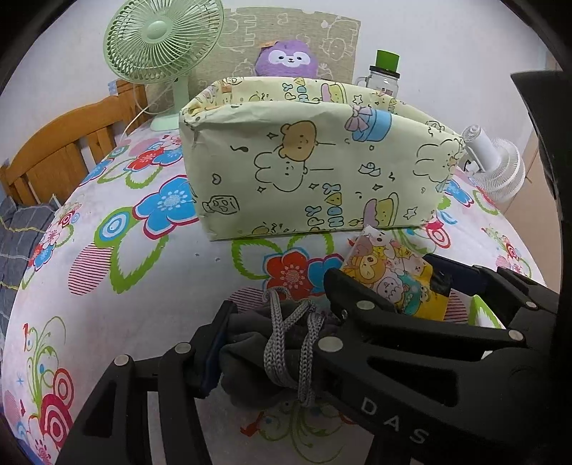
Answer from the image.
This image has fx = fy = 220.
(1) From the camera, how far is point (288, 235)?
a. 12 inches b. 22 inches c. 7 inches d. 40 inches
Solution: c. 7 inches
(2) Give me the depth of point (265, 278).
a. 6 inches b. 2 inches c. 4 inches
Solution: a. 6 inches
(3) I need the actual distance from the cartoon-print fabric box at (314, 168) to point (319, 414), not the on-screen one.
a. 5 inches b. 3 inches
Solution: a. 5 inches
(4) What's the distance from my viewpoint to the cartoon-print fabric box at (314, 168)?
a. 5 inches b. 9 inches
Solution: a. 5 inches
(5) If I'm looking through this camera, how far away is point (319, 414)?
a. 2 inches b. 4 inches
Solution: b. 4 inches
